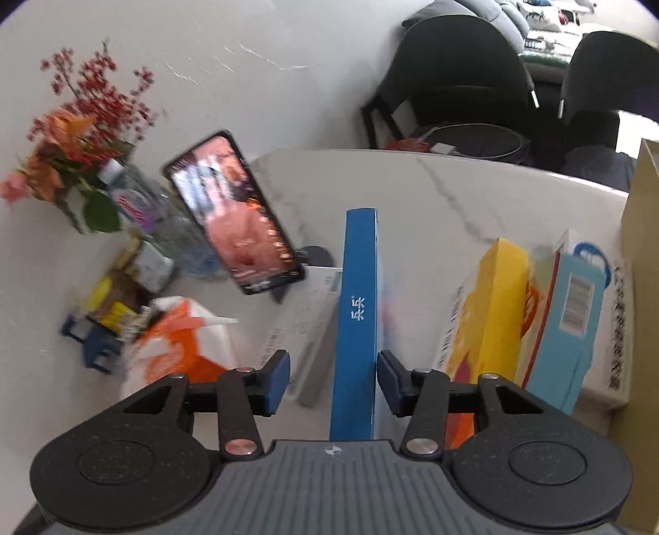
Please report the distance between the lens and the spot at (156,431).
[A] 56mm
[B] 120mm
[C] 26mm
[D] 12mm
[A] 56mm
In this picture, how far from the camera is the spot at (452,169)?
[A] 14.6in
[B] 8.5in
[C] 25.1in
[A] 14.6in
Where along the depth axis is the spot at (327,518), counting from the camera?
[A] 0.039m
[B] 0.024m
[A] 0.039m
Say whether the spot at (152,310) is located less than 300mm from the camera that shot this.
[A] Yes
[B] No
[B] No
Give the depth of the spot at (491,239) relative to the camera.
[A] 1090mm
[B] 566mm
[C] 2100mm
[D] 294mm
[D] 294mm
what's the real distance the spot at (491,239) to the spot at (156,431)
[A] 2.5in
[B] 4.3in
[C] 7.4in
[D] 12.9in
[D] 12.9in
